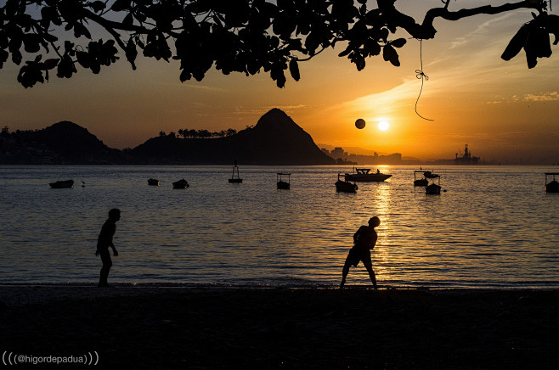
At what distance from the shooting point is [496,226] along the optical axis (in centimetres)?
4378

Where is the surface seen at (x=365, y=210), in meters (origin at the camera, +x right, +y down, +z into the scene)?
(10.54, 3.06, 63.81)

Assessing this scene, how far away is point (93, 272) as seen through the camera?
21.2 m

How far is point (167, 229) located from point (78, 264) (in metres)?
16.6

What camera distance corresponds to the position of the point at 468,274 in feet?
69.5

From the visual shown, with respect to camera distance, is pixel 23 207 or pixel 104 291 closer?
pixel 104 291

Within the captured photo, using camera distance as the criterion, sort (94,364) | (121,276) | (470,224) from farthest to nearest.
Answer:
1. (470,224)
2. (121,276)
3. (94,364)

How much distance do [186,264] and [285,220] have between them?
84.4ft

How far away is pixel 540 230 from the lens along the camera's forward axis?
1596 inches

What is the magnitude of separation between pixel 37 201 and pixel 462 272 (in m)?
67.7

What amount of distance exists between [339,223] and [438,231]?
9111 millimetres

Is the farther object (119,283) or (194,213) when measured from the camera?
(194,213)

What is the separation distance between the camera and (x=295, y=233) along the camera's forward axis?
38.0 metres

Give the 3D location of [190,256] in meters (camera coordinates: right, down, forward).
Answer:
(-4.48, 3.62, 26.34)

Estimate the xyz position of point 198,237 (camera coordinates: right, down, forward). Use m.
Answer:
(-5.45, 3.51, 35.09)

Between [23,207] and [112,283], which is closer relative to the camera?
[112,283]

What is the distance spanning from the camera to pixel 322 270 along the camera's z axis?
869 inches

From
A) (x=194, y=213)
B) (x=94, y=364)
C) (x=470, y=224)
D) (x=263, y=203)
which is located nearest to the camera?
(x=94, y=364)

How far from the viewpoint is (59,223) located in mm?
44688

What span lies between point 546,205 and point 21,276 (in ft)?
222

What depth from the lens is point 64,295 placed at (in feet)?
41.0

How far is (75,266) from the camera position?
2284 cm

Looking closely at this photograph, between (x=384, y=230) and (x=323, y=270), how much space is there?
19.1 metres
